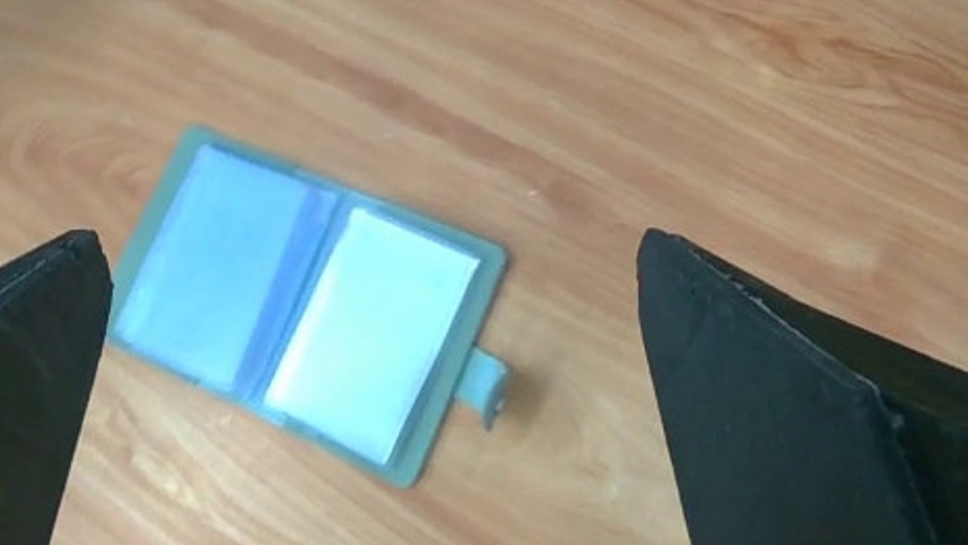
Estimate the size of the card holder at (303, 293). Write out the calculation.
Actual size ≈ 17.5 cm
Edges: (142, 220), (502, 390)
Size in pixels = √((502 - 142)² + (390 - 220)²) = 398 px
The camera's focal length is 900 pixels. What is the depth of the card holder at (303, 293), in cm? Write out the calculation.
Depth = focal length · actual size / size in pixels = 900 · 17.5 / 398 = 39.6 cm
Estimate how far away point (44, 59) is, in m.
0.45
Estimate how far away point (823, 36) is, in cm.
37.4
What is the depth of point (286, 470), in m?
0.37
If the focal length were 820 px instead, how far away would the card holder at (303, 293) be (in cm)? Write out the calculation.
Depth = focal length · actual size / size in pixels = 820 · 17.5 / 398 = 36.1 cm
